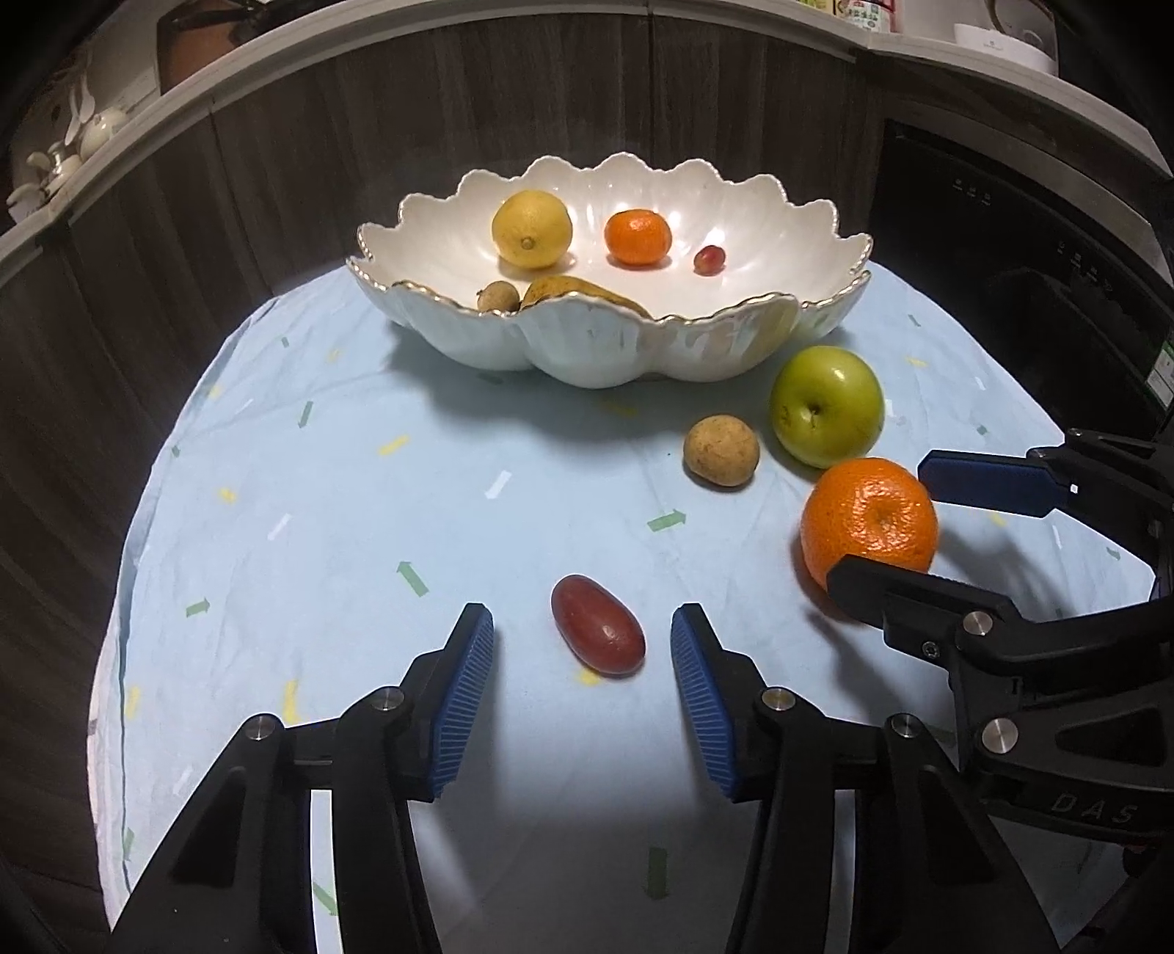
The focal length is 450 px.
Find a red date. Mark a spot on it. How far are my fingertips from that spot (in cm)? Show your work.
Where the fingertips would meet: pixel (581, 617), depth ≈ 13.1 cm
Red date: pixel (597, 624), depth ≈ 11.6 cm
Ahead = object depth − fingertip depth = 11.6 − 13.1 = -1.5 cm
Right of the fingertips ≈ 0.4 cm
Down from the fingertips ≈ -0.2 cm
Total distance = √(ahead² + right² + down²) = √((-1.5)² + 0.4² + (-0.2)²) = 1.6 cm
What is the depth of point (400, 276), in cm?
21.2
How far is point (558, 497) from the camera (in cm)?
16.2
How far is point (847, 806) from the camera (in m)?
0.087
